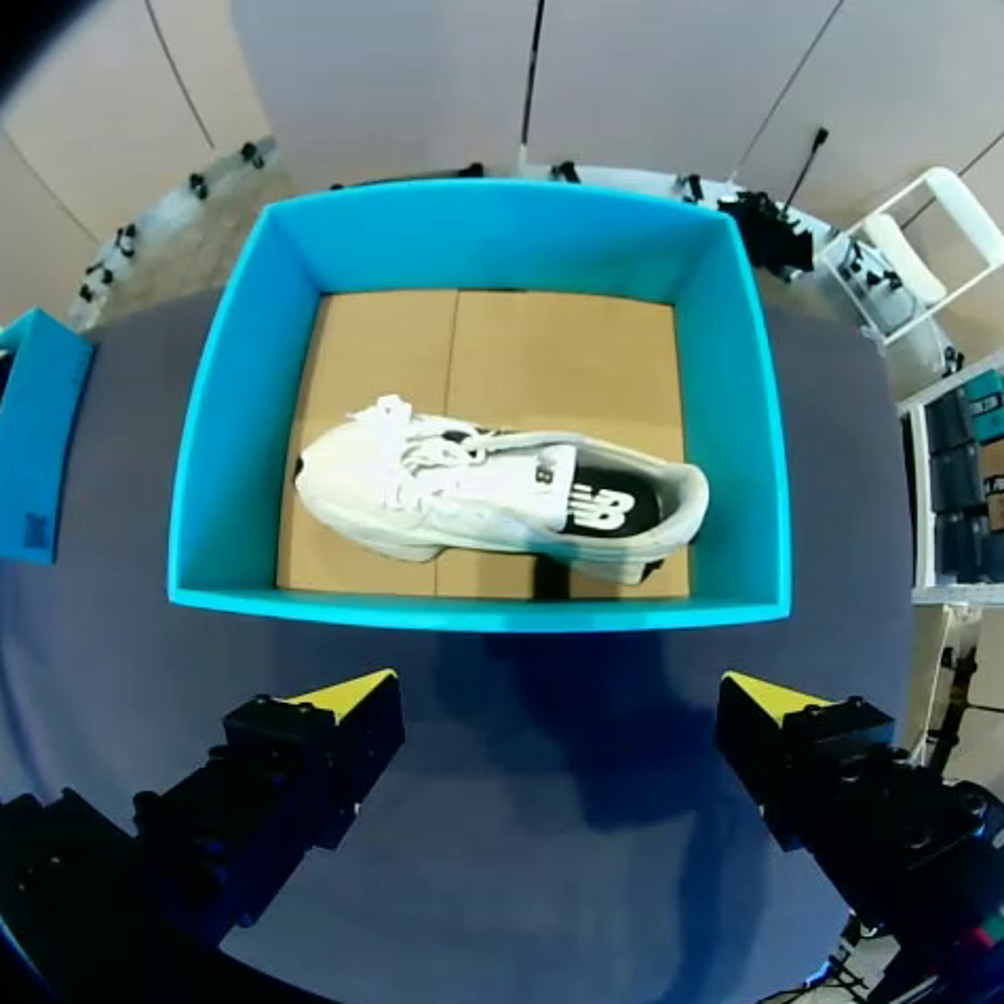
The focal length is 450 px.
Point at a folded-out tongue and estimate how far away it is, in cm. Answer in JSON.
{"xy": [528, 484], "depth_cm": 25.6}
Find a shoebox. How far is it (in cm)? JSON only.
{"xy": [435, 247], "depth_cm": 31.5}
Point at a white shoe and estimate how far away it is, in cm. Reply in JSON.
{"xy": [408, 484], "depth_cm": 26.4}
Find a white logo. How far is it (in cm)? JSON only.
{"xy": [604, 507], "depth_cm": 32.1}
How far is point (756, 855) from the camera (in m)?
0.34
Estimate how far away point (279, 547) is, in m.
0.32
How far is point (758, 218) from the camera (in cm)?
130.0
